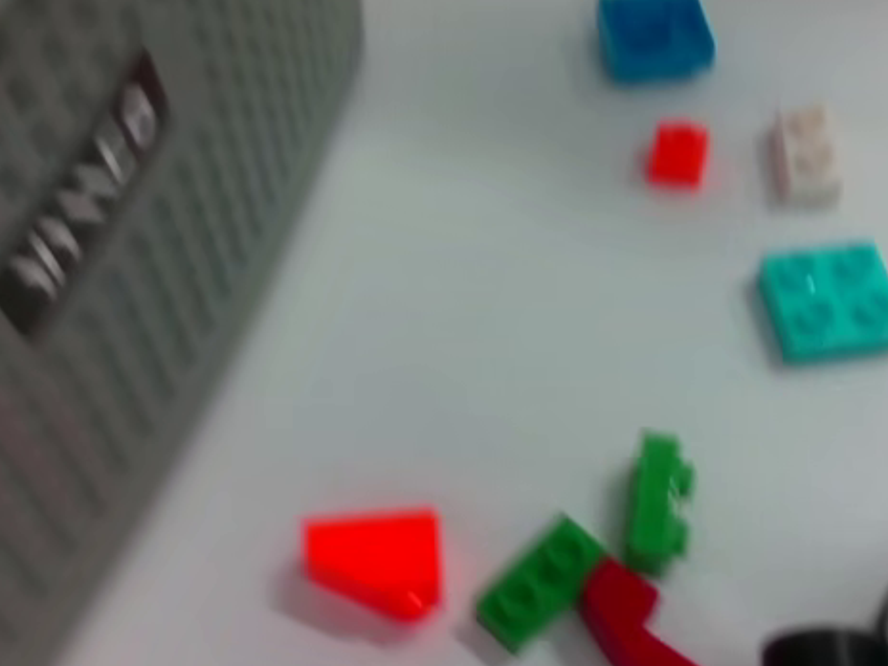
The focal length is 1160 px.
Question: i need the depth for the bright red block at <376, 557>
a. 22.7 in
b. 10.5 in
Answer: b. 10.5 in

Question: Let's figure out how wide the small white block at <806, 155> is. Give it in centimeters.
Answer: 1.6 cm

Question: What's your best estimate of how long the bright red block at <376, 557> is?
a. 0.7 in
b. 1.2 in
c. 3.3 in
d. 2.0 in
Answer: b. 1.2 in

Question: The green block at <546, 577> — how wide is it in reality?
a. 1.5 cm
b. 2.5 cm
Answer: a. 1.5 cm

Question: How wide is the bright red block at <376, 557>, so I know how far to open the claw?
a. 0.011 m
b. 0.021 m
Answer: b. 0.021 m

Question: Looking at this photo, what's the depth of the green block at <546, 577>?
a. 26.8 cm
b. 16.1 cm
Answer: a. 26.8 cm

